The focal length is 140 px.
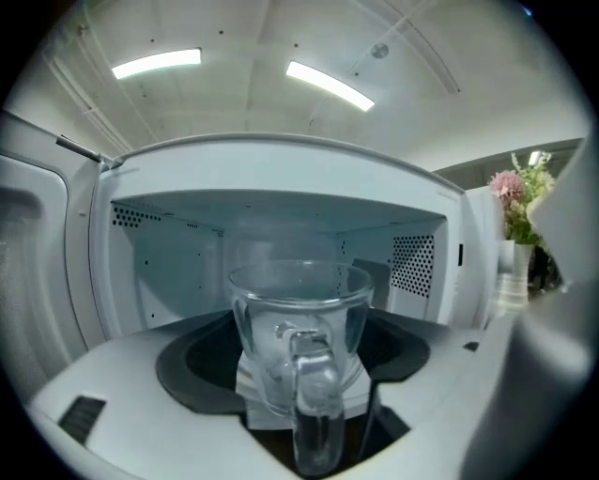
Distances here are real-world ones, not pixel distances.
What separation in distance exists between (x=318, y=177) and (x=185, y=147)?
3.30 inches

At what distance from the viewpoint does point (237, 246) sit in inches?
12.80

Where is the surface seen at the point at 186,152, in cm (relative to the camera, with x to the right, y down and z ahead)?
(-6.8, -5.3, 6.4)

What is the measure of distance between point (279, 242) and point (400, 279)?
10.35 inches

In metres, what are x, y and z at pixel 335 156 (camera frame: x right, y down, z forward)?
(0.022, -0.050, 0.076)

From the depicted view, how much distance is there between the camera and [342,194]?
7.8cm

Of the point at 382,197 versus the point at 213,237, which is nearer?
the point at 382,197

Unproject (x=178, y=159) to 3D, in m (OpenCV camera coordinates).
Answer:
(-0.073, -0.049, 0.063)

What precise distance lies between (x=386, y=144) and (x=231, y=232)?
369.8cm

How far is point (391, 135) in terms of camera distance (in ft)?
7.644

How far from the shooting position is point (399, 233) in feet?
0.521

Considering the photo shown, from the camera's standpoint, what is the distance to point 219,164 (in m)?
0.067

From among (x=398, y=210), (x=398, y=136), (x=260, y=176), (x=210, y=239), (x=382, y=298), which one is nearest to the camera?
(x=260, y=176)

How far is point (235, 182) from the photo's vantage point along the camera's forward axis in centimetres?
6.9

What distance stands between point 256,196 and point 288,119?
3.875 m

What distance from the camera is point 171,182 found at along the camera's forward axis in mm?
64

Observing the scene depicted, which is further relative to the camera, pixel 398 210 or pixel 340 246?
pixel 340 246

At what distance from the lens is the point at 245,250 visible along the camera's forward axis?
330 millimetres

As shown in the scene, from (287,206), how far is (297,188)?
0.033 m

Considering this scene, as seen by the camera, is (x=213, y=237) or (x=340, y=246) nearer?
(x=213, y=237)

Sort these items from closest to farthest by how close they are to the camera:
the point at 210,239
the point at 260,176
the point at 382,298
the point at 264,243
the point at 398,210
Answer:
the point at 260,176 < the point at 398,210 < the point at 382,298 < the point at 210,239 < the point at 264,243

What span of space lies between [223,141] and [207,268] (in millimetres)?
254

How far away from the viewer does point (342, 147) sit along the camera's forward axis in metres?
0.076
